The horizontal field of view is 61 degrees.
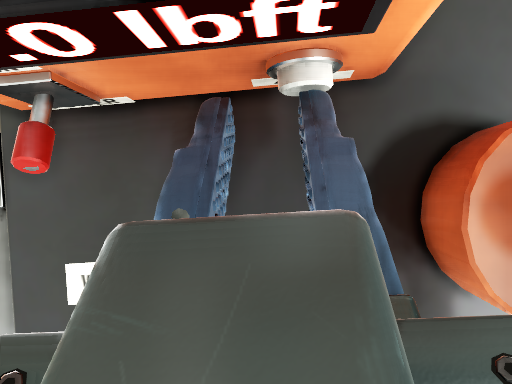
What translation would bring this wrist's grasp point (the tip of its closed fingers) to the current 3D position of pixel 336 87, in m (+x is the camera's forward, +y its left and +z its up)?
(0.037, -0.034, 0.019)

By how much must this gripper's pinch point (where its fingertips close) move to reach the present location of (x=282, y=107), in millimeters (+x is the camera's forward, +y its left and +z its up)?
(39, -9, 10)

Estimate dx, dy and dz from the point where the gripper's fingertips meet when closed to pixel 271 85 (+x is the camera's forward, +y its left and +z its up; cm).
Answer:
(2.8, -0.3, 1.8)

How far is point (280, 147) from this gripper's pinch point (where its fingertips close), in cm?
4.1

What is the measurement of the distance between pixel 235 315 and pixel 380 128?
17.7 cm

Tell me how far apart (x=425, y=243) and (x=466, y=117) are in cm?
6.1

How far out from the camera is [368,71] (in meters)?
0.182

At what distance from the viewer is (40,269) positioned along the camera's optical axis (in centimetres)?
21.4

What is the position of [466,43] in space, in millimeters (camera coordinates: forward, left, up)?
(199, -96, 68)

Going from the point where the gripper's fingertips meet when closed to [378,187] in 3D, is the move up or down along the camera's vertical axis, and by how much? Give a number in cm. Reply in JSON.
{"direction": "down", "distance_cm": 2.8}

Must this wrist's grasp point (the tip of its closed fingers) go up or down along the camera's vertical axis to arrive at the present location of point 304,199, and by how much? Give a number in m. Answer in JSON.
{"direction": "down", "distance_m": 0.033}

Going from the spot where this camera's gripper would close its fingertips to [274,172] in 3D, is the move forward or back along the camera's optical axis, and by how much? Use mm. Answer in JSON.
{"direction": "forward", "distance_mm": 39}

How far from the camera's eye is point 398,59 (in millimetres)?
201

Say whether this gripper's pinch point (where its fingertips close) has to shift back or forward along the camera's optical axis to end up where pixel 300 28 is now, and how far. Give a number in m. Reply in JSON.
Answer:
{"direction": "back", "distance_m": 0.048}

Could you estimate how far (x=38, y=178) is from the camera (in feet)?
0.701

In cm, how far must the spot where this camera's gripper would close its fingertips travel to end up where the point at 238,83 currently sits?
2.8

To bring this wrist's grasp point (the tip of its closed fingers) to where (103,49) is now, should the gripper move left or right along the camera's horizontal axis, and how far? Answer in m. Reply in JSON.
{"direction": "left", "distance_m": 0.047}

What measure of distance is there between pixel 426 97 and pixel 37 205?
0.633ft

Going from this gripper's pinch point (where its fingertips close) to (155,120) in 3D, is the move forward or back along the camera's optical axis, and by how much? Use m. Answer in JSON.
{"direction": "forward", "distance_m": 0.043}

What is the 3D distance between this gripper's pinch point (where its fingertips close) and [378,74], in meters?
0.060
